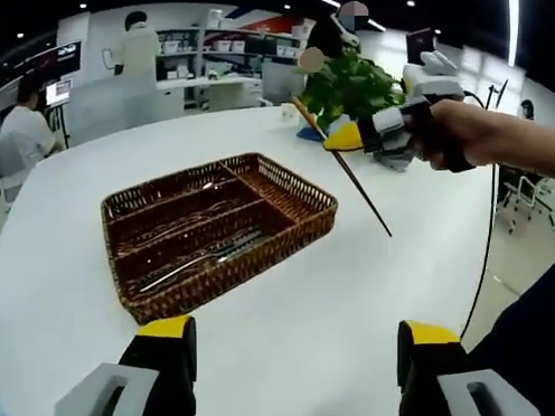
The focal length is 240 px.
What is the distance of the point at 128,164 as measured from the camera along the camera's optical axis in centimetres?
55.6

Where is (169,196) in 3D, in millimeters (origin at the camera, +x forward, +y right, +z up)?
(432, -213, 22)

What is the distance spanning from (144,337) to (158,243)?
0.754ft

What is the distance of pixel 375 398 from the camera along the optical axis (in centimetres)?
17.3

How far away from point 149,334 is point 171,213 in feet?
1.05

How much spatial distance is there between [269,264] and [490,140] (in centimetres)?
31.8

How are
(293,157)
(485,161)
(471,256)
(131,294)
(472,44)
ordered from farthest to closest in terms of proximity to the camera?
(472,44) → (293,157) → (471,256) → (131,294) → (485,161)

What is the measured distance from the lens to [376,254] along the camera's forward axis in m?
0.36

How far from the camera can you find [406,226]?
42.4 cm

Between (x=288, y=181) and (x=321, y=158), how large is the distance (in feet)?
0.76

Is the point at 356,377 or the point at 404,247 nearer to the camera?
the point at 356,377

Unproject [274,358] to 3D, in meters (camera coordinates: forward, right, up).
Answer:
(0.219, -0.006, -0.162)

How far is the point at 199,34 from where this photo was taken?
2867mm

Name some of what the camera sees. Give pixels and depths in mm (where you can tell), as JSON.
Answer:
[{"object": "standing person", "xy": [135, 46], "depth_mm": 1363}, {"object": "long utensil", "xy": [363, 192]}, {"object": "white table", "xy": [299, 286], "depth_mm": 303}, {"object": "brown wicker basket", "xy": [215, 281], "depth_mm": 264}, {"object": "potted green plant", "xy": [351, 91], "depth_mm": 558}, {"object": "seated person", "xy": [24, 124]}]

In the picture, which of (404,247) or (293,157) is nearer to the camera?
(404,247)

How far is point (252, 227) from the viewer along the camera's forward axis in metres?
0.38

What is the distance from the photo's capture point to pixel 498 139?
6.10 inches

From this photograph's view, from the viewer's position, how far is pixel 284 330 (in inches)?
9.81
